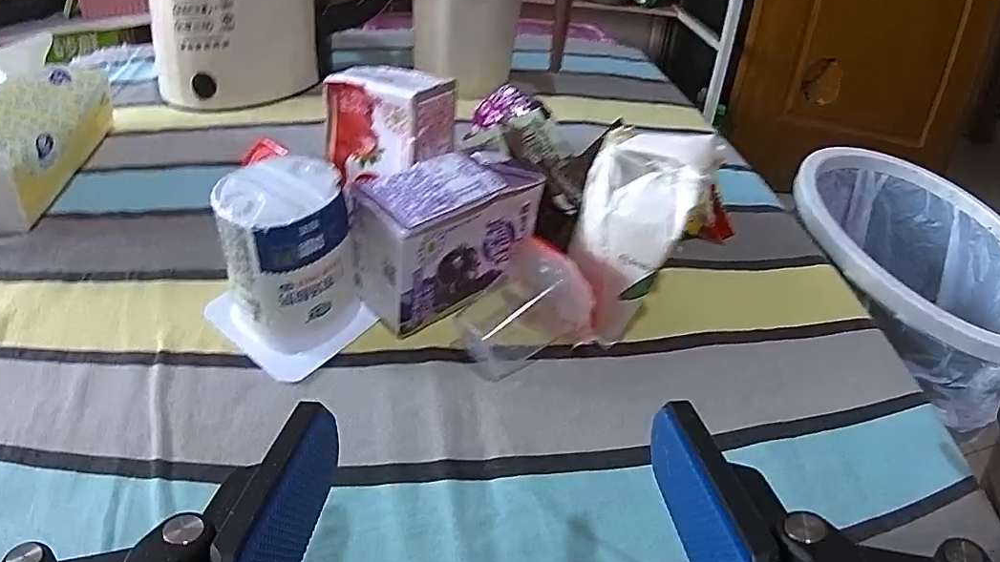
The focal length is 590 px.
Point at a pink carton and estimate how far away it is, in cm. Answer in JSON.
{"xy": [392, 119], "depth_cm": 24.3}
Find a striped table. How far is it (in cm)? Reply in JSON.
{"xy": [29, 448], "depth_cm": 15.7}
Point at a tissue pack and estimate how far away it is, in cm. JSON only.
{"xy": [10, 143], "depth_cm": 23.5}
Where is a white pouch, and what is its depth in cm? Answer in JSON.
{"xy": [635, 210], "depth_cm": 20.4}
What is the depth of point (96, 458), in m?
0.162
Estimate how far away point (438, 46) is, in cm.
39.6
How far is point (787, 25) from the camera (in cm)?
115.0
